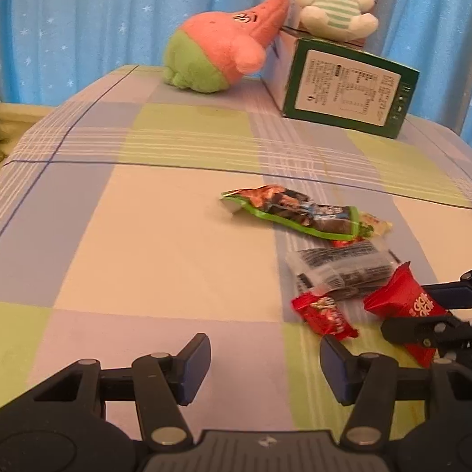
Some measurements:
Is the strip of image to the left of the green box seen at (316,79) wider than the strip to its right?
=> yes
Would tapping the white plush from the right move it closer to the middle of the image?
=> yes
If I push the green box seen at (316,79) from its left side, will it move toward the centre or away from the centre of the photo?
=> away from the centre
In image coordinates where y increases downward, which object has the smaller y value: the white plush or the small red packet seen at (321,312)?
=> the white plush
